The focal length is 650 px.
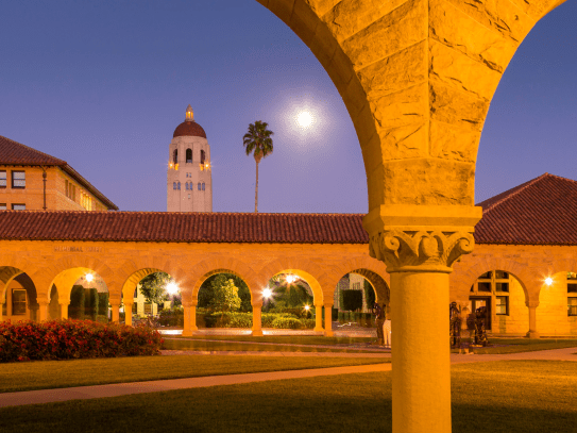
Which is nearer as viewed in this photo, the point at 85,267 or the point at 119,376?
the point at 119,376

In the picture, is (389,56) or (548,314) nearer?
(389,56)

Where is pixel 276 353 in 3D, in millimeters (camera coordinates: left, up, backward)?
(373, -4265, -20506)

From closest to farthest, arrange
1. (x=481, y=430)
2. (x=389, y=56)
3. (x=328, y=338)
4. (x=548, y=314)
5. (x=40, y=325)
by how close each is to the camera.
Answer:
(x=389, y=56), (x=481, y=430), (x=40, y=325), (x=328, y=338), (x=548, y=314)

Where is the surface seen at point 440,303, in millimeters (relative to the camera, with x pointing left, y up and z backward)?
(-1104, -633, -4850)

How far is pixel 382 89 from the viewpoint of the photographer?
4.79m

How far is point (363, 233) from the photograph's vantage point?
106ft

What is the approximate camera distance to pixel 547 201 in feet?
116

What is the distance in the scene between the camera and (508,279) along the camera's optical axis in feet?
118

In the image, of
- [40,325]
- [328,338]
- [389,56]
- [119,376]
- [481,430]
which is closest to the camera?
[389,56]

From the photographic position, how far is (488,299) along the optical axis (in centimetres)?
3594

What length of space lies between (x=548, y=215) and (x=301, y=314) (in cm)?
2198

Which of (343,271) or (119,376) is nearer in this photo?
(119,376)

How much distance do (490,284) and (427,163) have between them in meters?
33.1

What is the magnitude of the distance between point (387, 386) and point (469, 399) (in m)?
1.88

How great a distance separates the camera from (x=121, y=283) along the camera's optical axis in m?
30.8

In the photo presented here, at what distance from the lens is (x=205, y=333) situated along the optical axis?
33.6 m

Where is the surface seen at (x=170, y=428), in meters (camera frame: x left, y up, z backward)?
(1.51, -2.69, -8.34)

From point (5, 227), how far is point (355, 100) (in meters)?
29.4

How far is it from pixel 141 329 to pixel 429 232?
16611mm

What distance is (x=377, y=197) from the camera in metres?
4.99

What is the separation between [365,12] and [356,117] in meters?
0.83

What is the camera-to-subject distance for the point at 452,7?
15.8ft
